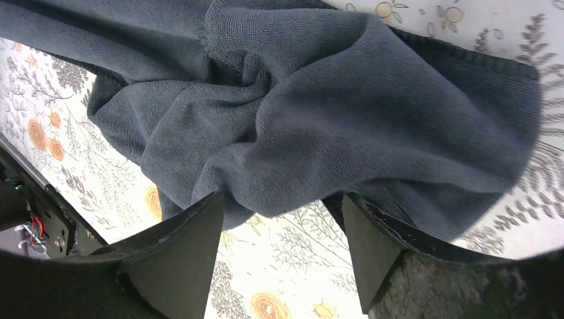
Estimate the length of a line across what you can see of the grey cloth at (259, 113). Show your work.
True size ~ 29.8 cm
Edge pixels: (89, 104), (537, 129)
Apparent size = sqrt((537 - 89)**2 + (129 - 104)**2) = 449 px
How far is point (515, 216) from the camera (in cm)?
15.1
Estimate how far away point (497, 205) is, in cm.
15.4
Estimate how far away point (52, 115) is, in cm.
33.1
